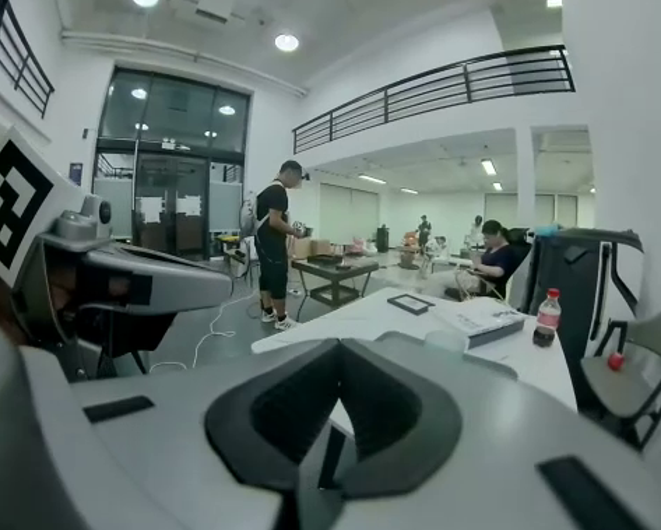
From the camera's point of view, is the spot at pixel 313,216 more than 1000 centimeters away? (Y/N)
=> N
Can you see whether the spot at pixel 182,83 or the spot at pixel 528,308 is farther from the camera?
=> the spot at pixel 182,83
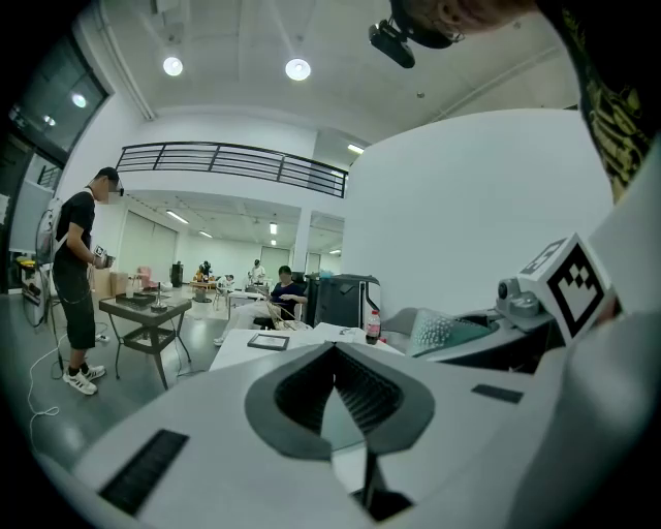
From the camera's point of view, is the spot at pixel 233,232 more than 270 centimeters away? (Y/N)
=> Y
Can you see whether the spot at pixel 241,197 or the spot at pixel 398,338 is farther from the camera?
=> the spot at pixel 241,197
